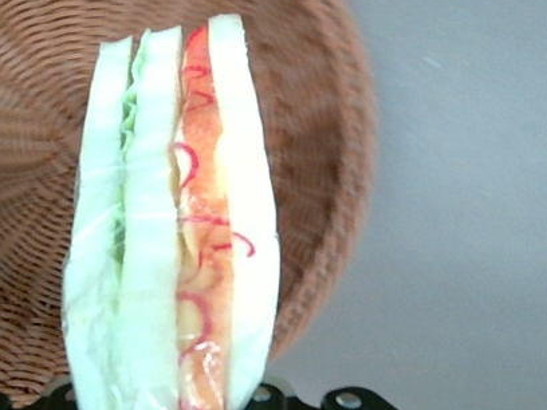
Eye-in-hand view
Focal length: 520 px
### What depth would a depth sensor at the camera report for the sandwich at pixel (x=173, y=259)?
0.110 m.

